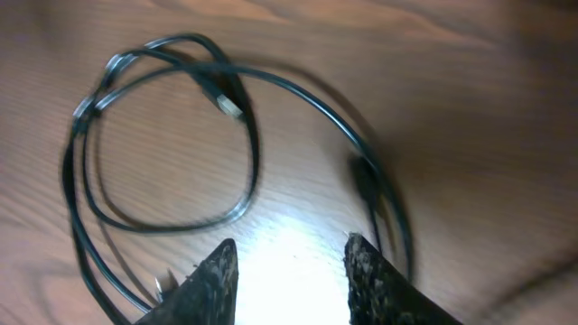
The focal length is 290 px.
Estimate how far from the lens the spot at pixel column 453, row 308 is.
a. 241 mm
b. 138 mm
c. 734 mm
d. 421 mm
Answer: b.
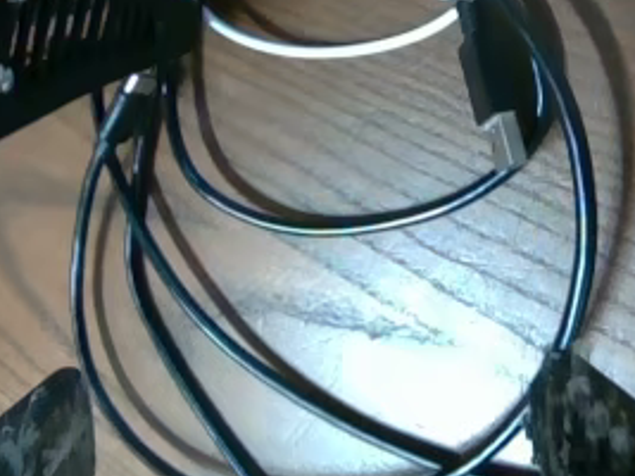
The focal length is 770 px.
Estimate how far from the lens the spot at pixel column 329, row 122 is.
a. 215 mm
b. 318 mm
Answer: a.
